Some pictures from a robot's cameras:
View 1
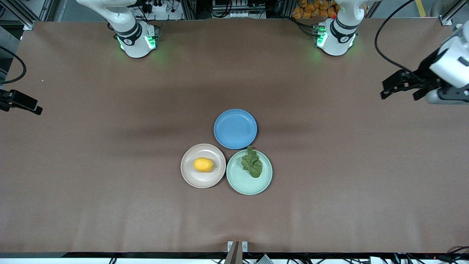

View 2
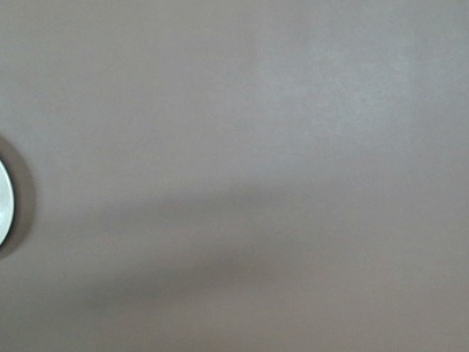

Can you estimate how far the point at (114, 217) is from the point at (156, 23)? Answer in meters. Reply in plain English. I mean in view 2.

The segment joining the point at (156, 23) and the point at (114, 217) has a length of 0.26 metres.

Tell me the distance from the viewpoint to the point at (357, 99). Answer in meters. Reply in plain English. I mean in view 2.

The z-distance from the camera to the point at (357, 99) is 0.57 metres.

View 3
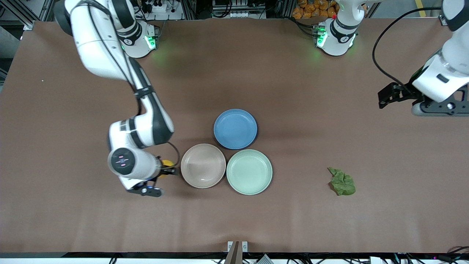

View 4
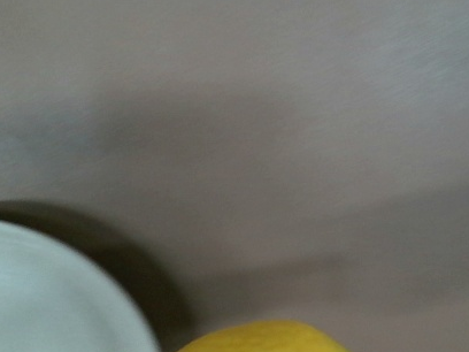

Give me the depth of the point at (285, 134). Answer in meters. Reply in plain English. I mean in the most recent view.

Looking through the camera, the point at (285, 134) is about 0.23 metres away.

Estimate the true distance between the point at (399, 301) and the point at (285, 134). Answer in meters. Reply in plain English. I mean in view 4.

The point at (399, 301) and the point at (285, 134) are 0.11 metres apart.

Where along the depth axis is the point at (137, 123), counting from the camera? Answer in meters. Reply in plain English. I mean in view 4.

The distance from the camera to the point at (137, 123) is 0.23 metres.

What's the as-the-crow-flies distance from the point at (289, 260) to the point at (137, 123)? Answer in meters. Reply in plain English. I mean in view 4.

The point at (137, 123) lies at a distance from the point at (289, 260) of about 0.11 metres.

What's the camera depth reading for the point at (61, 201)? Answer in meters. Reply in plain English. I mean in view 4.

The point at (61, 201) appears at a camera distance of 0.24 metres.

